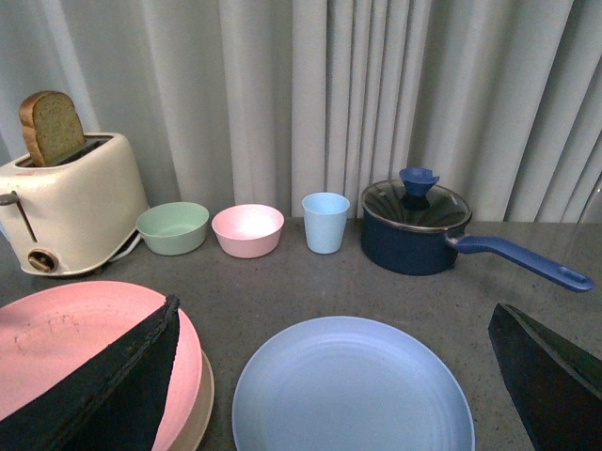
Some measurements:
Query: In gripper-forward terms, how far away is the pink plate at (59, 326) from the tips, in mm?
Result: 218
Query: In gripper-forward terms, how far away is the long handle at (557, 272) from the tips, in mm?
Result: 265
Query: In gripper-forward terms, how far away is the light blue plate at (335, 382) from the tips, in mm?
Result: 186
Query: Where does the pink plate at (59, 326) sit laterally compared with the fingertips, in mm? Use signs: + is right.
Result: -270
Query: What two moves in the plane normal to the approach direction would put the TCP in line with the light blue plate at (335, 382), in mm? Use signs: + is right and down.
Result: [+27, +269]
Query: For alignment with the long handle at (557, 272), what lateral step should the arm take, in mm? Positive means right.
Result: +281
